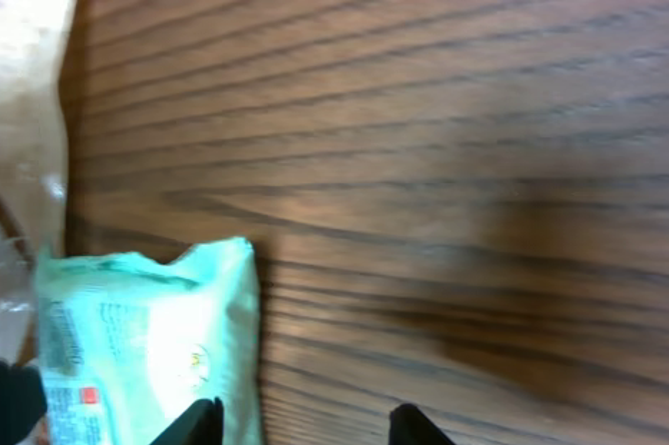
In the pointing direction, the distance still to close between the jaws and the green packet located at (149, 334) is 3.0 centimetres.
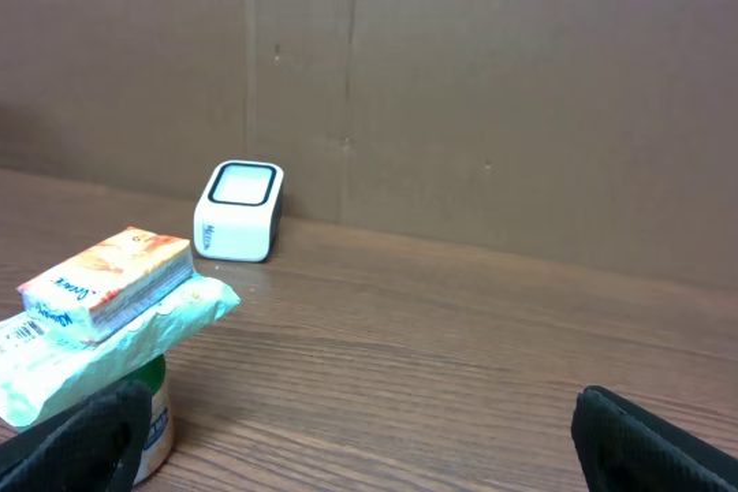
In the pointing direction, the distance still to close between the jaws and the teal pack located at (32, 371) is 8.9 centimetres.
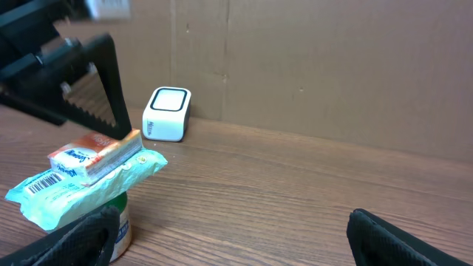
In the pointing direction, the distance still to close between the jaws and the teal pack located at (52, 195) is 9.4 centimetres.
